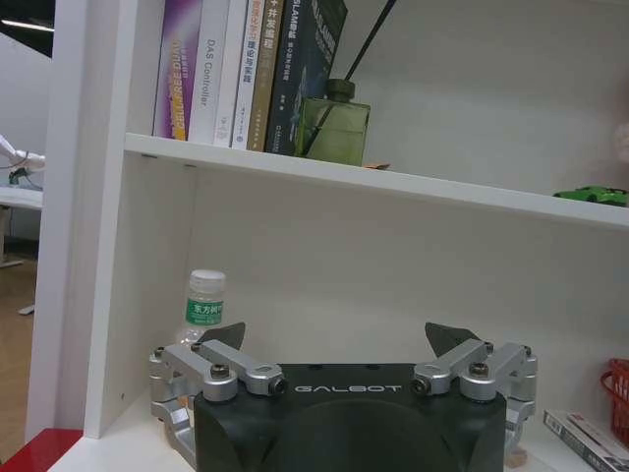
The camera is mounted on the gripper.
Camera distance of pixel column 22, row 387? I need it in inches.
60.1 in or so.
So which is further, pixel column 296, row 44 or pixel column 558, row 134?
I think pixel column 558, row 134.
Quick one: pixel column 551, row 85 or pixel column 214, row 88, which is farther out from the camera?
Probably pixel column 551, row 85.
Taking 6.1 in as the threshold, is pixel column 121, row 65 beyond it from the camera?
Yes
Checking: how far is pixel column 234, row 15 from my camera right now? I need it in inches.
Close to 14.9 in.
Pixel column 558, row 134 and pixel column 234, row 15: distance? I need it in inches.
~19.6 in
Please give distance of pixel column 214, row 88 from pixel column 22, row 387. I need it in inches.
Somewhere around 71.1 in.
